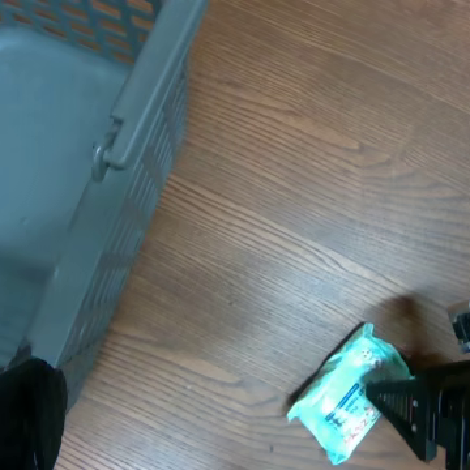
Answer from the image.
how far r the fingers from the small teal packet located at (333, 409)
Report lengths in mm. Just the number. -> 357
